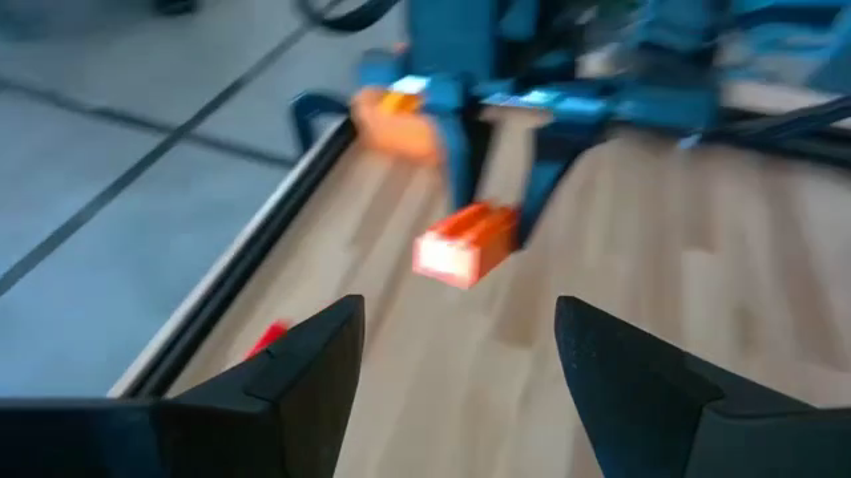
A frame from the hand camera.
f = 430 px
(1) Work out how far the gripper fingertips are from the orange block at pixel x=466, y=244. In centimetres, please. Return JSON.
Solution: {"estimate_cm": 10.3}
